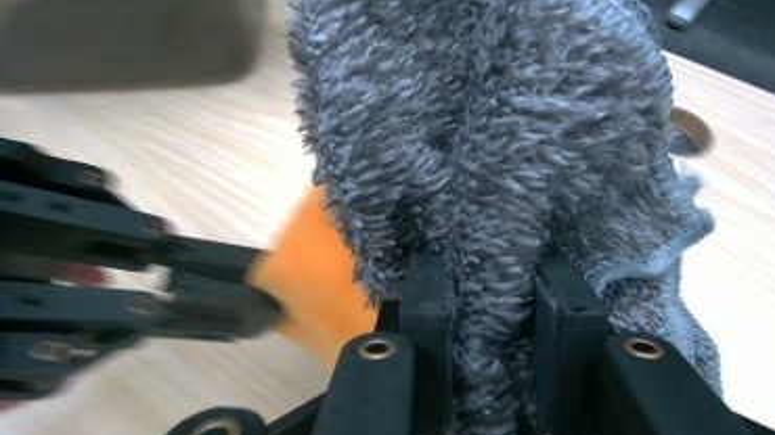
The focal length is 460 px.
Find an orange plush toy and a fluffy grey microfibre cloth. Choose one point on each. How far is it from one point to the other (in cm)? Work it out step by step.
Orange plush toy: at (319, 293), depth ≈ 12.3 cm
Fluffy grey microfibre cloth: at (484, 103), depth ≈ 8.6 cm
Offset in the image plane ≈ 5.7 cm
Depth offset = 12.3 - 8.6 = 3.7 cm
Distance = √(offset in the image plane² + depth offset²) = √(5.7² + 3.7²) = 6.8 cm
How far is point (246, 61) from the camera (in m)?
0.341
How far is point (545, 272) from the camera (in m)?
0.085
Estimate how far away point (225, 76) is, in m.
0.334
